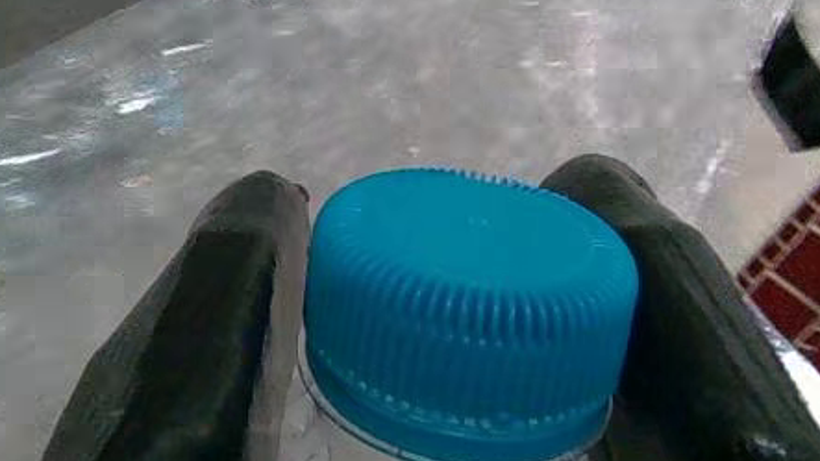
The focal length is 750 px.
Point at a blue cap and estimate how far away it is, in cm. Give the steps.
Location: (469, 300)
Edges: (306, 293), (625, 350)
Size in the image = √((625 - 306)² + (350 - 293)²) = 324 px
True size ≈ 3.0 cm
Depth = focal length × true size / size in the image = 750 × 3.0 / 324 = 6.9 cm
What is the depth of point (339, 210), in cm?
8.0
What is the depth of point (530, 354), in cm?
6.3
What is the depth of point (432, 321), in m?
0.06
